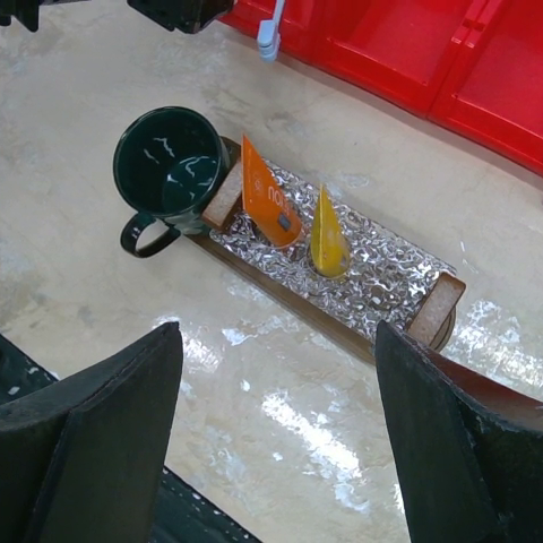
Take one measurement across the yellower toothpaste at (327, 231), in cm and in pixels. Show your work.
Actual size ≈ 1.9 cm
Endpoints: (311, 234), (342, 230)
Apparent size = √((342 - 311)² + (234 - 230)²) = 31 px
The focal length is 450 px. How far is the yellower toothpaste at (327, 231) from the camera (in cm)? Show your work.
Distance = focal length × actual size / apparent size = 450 × 1.9 / 31 = 27.6 cm
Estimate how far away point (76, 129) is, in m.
0.488
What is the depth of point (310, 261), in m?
0.331
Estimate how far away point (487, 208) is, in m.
0.403
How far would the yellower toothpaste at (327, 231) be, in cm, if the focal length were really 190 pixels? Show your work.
Distance = focal length × actual size / apparent size = 190 × 1.9 / 31 = 11.6 cm
